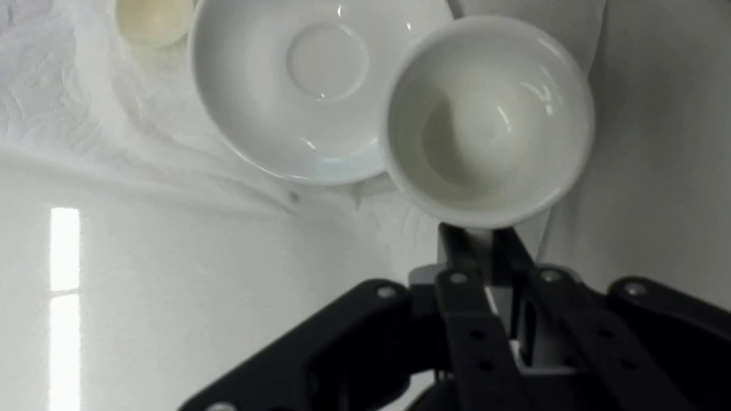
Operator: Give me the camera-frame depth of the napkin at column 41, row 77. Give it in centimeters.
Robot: 24.0 centimeters
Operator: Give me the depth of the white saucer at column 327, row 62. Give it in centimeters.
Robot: 23.5 centimeters
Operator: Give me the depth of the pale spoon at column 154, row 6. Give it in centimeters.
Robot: 23.8 centimeters
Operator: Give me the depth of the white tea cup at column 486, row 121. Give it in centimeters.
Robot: 18.6 centimeters
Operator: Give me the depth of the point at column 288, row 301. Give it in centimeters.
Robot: 23.4 centimeters
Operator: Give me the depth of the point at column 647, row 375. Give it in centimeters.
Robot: 8.5 centimeters
